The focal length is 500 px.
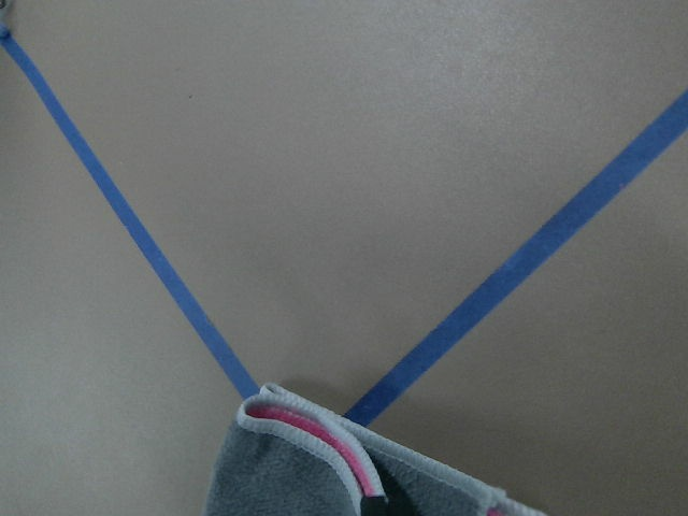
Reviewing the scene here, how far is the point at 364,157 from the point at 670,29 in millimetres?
125

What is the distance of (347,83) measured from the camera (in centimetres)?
23.4

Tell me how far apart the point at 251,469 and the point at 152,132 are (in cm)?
19.1

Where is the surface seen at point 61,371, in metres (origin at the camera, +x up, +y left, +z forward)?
(-0.068, 0.166, 0.290)

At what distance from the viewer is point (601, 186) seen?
0.603 feet

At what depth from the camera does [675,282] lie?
0.560 ft

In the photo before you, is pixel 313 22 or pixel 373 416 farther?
pixel 313 22

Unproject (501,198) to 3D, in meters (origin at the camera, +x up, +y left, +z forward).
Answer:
(0.023, -0.063, 0.198)

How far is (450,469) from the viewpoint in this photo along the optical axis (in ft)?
0.595

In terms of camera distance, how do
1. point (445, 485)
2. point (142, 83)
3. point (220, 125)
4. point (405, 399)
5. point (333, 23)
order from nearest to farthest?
point (445, 485) < point (405, 399) < point (333, 23) < point (220, 125) < point (142, 83)

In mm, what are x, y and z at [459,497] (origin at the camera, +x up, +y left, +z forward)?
(-86, -41, 176)

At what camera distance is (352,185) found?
0.227m

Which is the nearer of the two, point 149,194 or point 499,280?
point 499,280

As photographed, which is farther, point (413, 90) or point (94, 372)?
point (94, 372)

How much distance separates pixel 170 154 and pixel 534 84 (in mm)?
190

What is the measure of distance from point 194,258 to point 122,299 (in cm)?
5.4

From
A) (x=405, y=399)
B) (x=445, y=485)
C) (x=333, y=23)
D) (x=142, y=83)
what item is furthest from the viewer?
(x=142, y=83)

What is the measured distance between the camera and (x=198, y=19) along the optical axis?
279mm

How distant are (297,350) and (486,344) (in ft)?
0.278

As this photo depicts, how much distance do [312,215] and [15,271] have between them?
0.712ft

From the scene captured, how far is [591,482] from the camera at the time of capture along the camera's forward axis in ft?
0.569

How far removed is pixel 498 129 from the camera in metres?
0.202

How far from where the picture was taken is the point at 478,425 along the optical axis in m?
0.191
